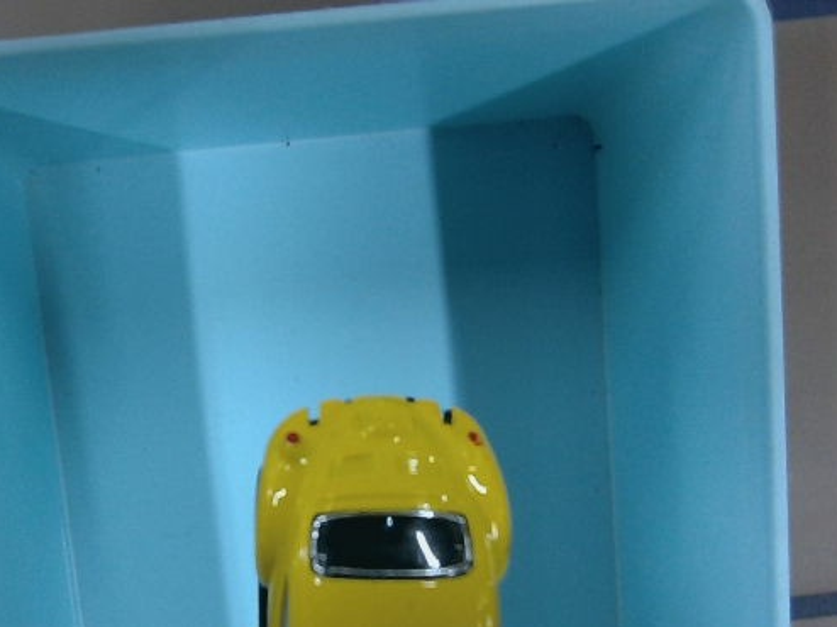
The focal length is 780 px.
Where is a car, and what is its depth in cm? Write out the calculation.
Position in the image: (382, 500)
Edges: (261, 604), (498, 604)
Span in the image = 498 - 261 = 237 px
Actual span ≈ 4.3 cm
Distance from the camera = focal length × actual span / span in the image = 780 × 4.3 / 237 = 14.2 cm
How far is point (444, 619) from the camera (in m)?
0.129
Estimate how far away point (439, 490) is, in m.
0.135
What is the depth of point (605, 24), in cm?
21.8
